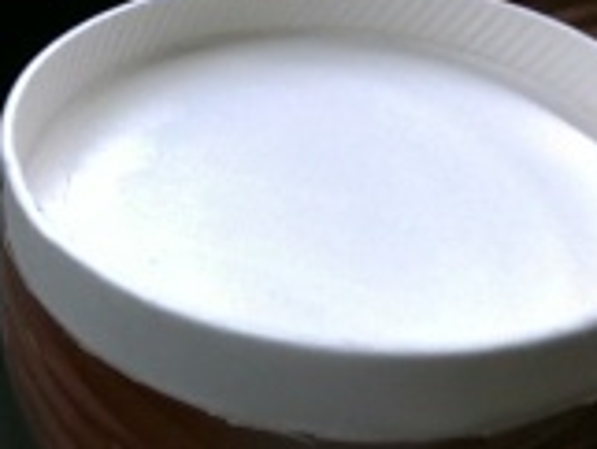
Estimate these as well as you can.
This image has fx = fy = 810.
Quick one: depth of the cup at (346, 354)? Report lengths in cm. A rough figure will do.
About 5 centimetres.
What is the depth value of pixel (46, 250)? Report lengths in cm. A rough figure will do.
About 6 centimetres.
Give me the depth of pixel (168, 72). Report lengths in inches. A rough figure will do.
About 4 inches.
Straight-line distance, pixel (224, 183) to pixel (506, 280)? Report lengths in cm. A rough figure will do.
About 3 centimetres.
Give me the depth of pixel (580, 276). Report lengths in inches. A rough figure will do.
About 3 inches.
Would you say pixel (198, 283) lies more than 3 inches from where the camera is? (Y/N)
N.
